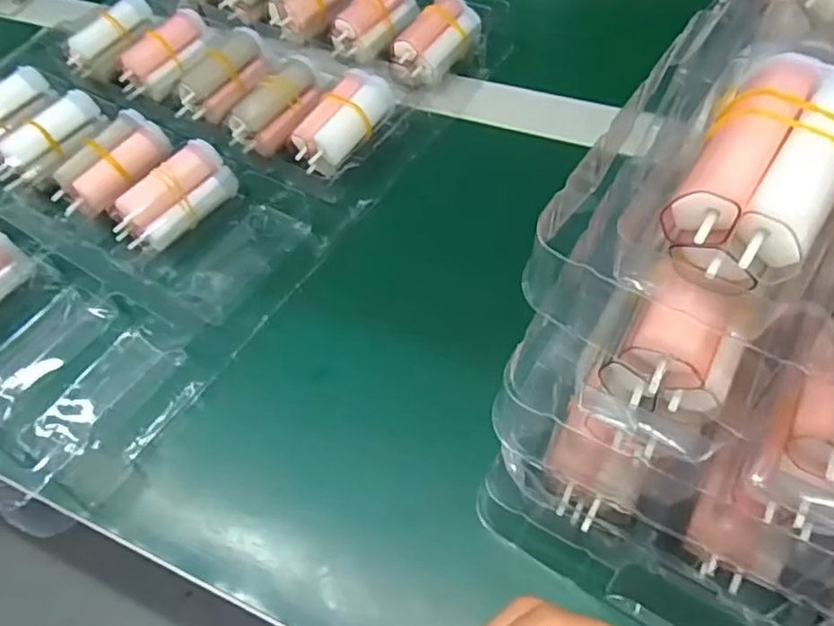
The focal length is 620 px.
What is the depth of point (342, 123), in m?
0.35
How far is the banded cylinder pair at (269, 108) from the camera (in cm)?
36.8
